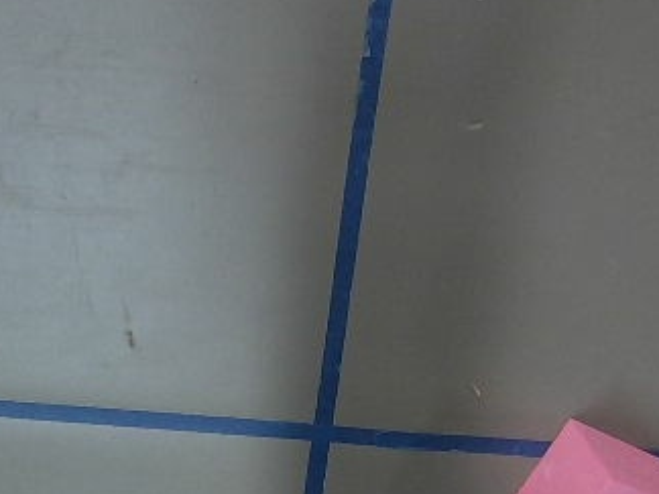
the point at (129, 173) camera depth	43.8 centimetres.
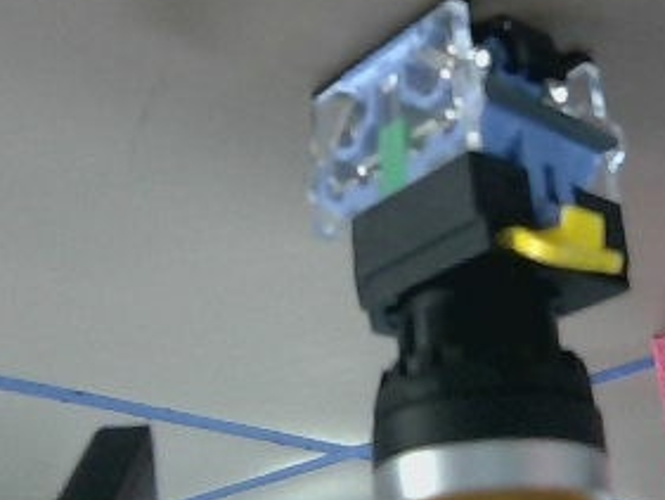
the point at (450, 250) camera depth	13.9 centimetres.
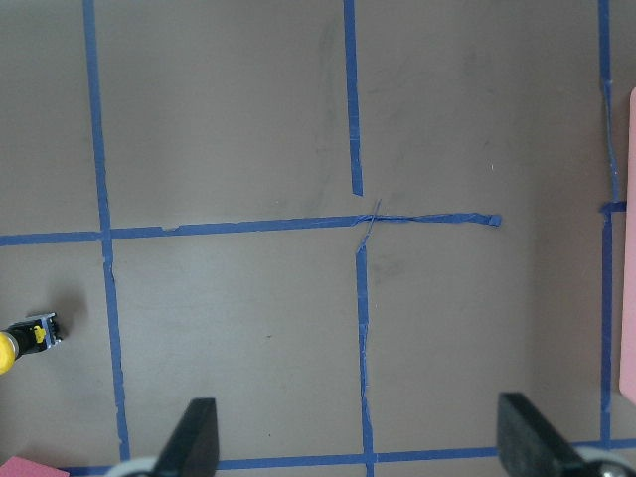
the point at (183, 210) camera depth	43.9 centimetres.
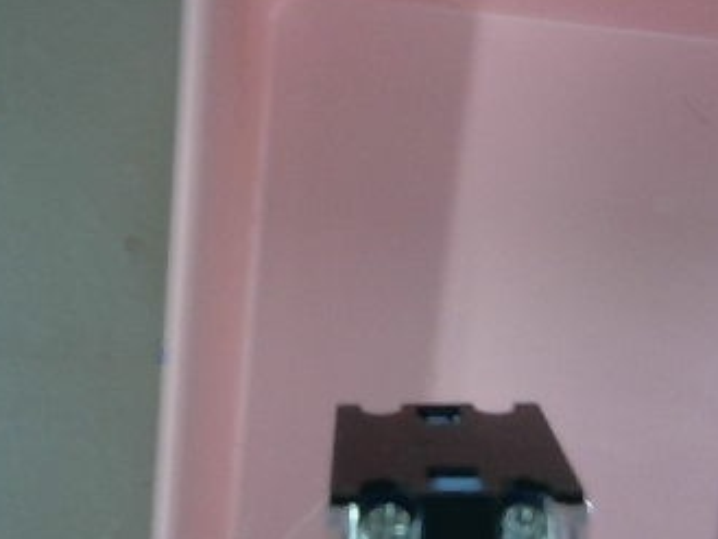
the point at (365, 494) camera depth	12.0 centimetres.
